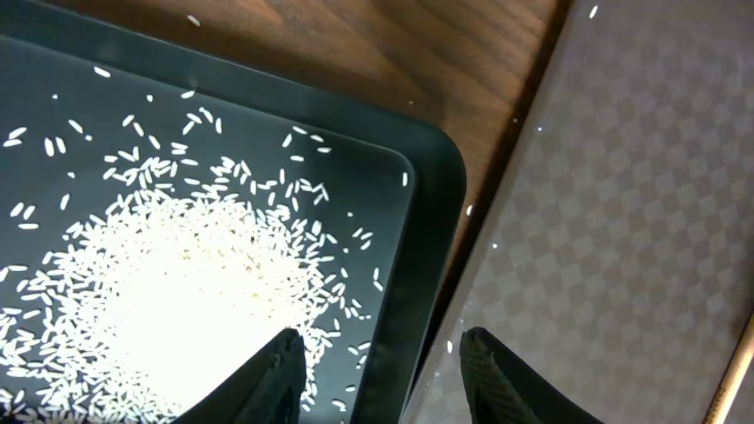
To bring the tool in line with the black tray seen at (55, 41), nudge it left.
The up/down move of the end effector in its own frame that lines it up with the black tray seen at (55, 41) is 6.7 cm up.
Measured from the camera, the black tray seen at (55, 41) is 15.3 cm away.
